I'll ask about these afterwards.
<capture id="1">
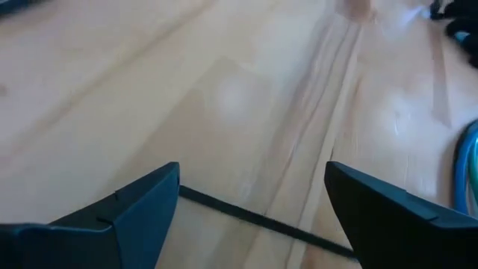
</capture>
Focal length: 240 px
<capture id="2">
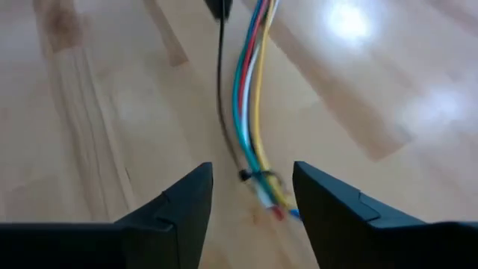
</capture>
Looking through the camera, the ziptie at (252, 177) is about 18cm away.
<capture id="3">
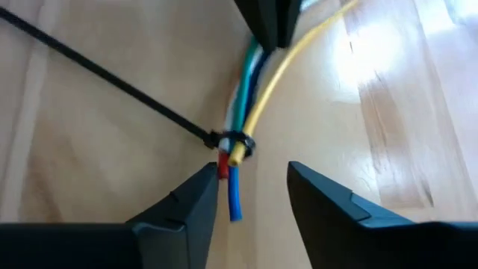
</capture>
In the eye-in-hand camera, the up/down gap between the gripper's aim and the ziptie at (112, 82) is 4cm up.
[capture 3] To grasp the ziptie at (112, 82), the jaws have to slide left.
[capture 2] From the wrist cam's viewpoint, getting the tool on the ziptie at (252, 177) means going down.
